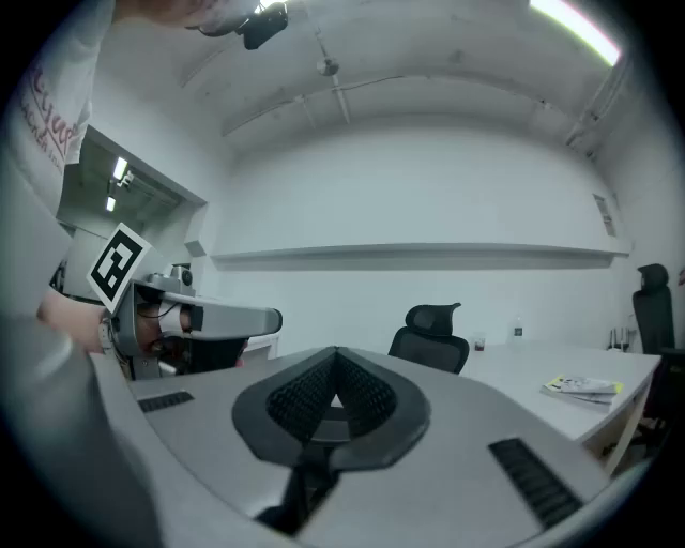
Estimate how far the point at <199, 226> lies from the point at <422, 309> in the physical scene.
Roughly 7.7 feet in a straight line.
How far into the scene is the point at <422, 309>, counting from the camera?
Depth: 2.7 feet.
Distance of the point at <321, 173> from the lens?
The point at <321, 173> sits about 4.7 feet away.
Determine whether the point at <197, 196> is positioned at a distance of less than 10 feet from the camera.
Yes
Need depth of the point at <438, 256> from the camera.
Depth: 3.7 feet.
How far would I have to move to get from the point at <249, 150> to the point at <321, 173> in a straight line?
Best guess: 5.1 feet.
